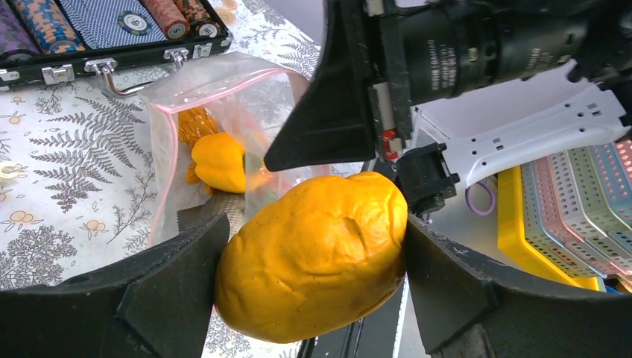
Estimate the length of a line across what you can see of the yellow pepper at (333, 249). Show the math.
True size: about 8.2 cm
Endpoints: (216, 308), (406, 213)
Apparent size = sqrt((406 - 216)^2 + (308 - 213)^2) = 212 px
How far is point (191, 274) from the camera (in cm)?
10.7
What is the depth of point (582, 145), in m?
0.381
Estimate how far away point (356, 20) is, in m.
0.170
